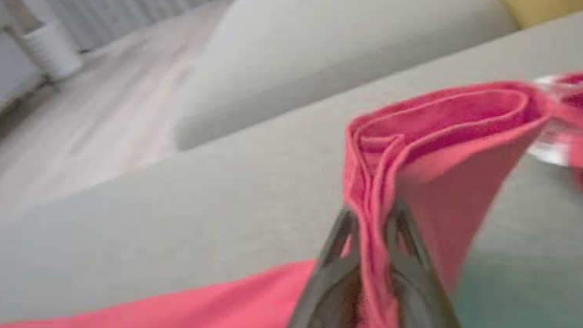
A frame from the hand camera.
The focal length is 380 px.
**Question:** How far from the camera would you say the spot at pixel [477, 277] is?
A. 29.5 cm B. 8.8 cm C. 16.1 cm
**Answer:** C

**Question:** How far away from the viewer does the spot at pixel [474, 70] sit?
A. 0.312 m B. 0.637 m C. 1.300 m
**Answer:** A

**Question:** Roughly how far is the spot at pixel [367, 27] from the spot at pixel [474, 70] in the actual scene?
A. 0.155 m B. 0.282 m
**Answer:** B

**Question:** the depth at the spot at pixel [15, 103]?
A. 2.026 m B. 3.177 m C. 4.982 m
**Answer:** B

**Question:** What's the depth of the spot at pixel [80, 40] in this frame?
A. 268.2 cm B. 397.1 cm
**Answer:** B

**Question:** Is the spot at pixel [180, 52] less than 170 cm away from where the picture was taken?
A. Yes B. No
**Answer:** B

